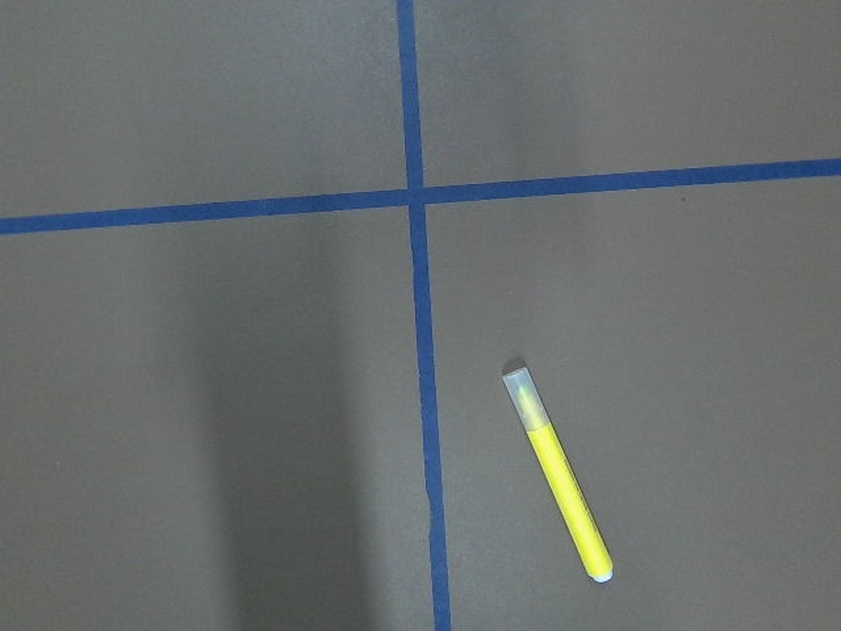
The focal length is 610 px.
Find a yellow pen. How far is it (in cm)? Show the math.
Position in the image: (559, 477)
Opposite edges: (513, 370), (606, 581)
Span in the image = sqrt((606 - 513)^2 + (581 - 370)^2) = 231 px
Real span ≈ 13.9 cm
Distance from the camera = focal length * real span / span in the image = 610 * 13.9 / 231 = 36.7 cm
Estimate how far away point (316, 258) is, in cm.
37.1
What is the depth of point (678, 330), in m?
0.367
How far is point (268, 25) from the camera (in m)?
0.368
